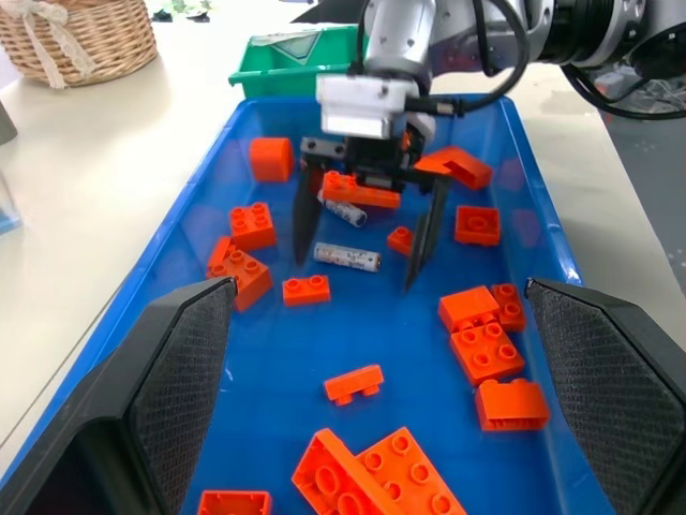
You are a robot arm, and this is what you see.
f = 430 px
Is the camera more than 320 millimetres away from point <69, 164>?
yes

For the log: distance between point <614, 283> and point <148, 497> (mm)?
297 millimetres

Give a pixel on a battery, and its distance along the optical axis in mm.
<348, 256>, 282 millimetres

